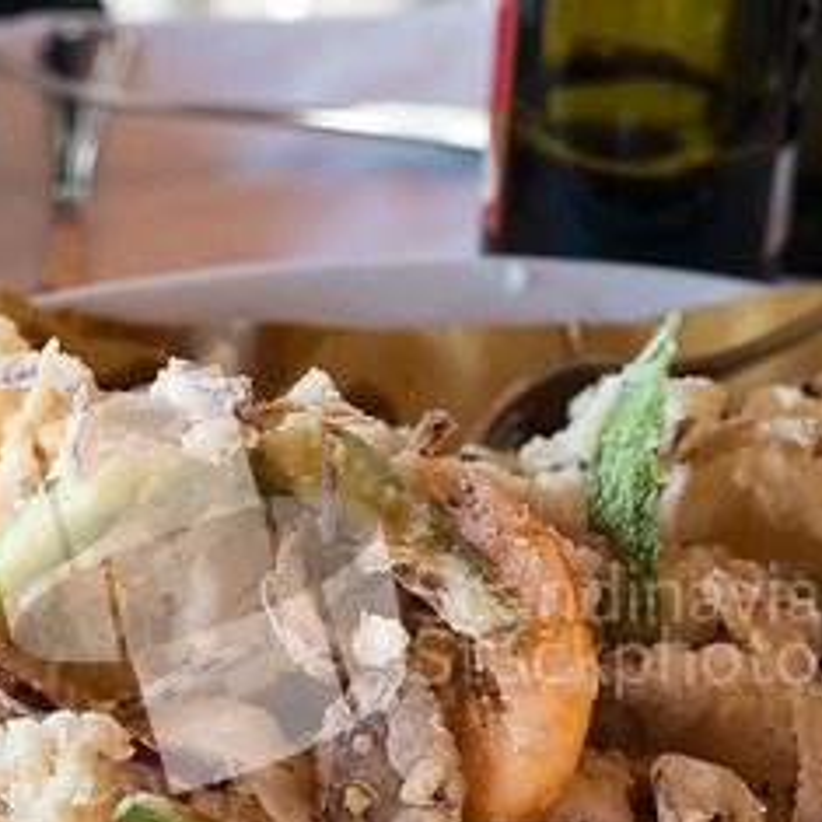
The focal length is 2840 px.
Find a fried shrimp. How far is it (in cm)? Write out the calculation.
Location: (522, 669)
Endpoints: (480, 466), (533, 820)
Apparent span = √((533 - 480)² + (820 - 466)²) = 358 px
Real span ≈ 5.5 cm
Depth = focal length × real span / apparent span = 2840 × 5.5 / 358 = 43.6 cm
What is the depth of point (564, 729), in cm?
43.3
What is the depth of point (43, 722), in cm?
42.8
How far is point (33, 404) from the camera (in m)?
0.458
